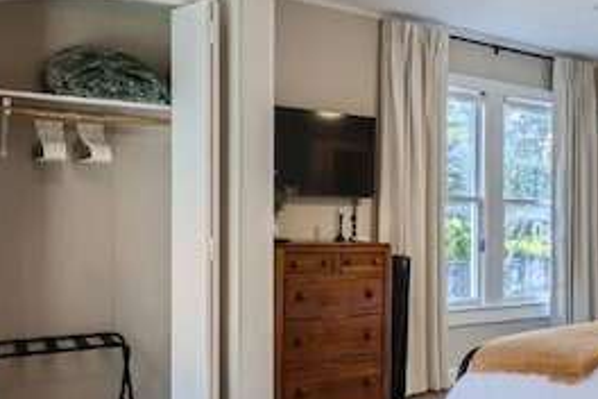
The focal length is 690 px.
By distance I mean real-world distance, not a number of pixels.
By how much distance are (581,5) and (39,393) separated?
372 centimetres

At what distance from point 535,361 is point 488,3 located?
8.69ft

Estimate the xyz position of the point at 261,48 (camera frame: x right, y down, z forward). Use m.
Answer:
(-0.15, -0.68, 3.21)

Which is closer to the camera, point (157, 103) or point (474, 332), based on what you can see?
point (157, 103)

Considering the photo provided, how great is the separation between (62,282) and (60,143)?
727 mm

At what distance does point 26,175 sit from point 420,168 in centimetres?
232

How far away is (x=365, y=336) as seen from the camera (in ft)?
13.3

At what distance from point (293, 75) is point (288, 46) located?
0.59 feet

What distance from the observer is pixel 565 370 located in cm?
209

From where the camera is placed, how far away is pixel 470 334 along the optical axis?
4924 mm

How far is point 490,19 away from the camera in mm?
4485

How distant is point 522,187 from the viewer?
17.1 ft

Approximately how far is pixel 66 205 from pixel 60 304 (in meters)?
0.51

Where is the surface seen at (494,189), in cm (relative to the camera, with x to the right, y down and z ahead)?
(150, -8, 504)

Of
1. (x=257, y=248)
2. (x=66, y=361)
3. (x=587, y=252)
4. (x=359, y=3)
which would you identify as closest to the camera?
(x=257, y=248)

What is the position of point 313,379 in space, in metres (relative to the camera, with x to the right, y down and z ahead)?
(0.10, 1.02, 3.92)

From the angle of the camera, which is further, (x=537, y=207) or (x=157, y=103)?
(x=537, y=207)

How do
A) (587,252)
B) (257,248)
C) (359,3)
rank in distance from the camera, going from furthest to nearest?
(587,252)
(359,3)
(257,248)

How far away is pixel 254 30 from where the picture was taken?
319 cm

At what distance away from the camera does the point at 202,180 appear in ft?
10.3

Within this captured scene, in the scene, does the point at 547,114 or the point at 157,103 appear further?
the point at 547,114

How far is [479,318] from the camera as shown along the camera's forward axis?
4946mm

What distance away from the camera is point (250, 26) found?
3.17 metres
